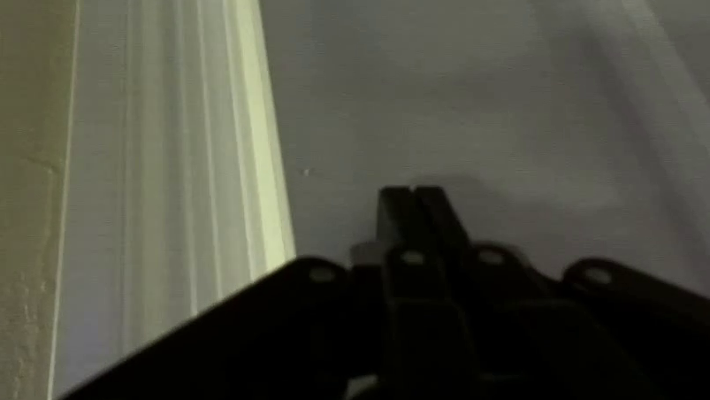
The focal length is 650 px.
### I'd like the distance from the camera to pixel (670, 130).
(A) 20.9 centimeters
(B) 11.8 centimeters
(A)

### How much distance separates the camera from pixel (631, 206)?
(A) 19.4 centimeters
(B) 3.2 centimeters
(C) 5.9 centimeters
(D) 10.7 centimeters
(A)

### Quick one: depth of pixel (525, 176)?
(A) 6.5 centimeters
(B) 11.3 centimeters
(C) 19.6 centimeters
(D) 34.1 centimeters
(C)

